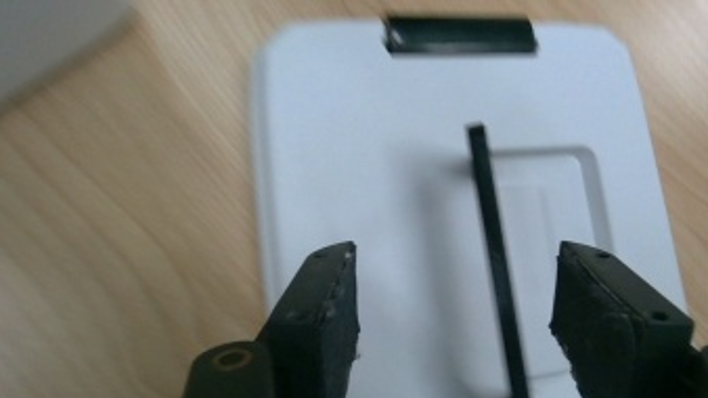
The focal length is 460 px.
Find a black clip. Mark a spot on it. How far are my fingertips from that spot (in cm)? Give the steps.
Where the fingertips would meet: at (454, 277), depth ≈ 11.2 cm
Black clip: at (457, 34), depth ≈ 19.9 cm
Forward = object depth − fingertip depth = 19.9 − 11.2 = 8.7 cm
Right of the fingertips ≈ 0.9 cm
Down from the fingertips ≈ -10.1 cm
Total distance = √(forward² + right² + down²) = √(8.7² + 0.9² + (-10.1)²) = 13.4 cm
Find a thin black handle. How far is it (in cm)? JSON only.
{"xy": [497, 275], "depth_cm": 15.6}
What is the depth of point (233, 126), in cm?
19.8
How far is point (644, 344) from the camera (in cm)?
7.0
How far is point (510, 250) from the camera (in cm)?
19.0
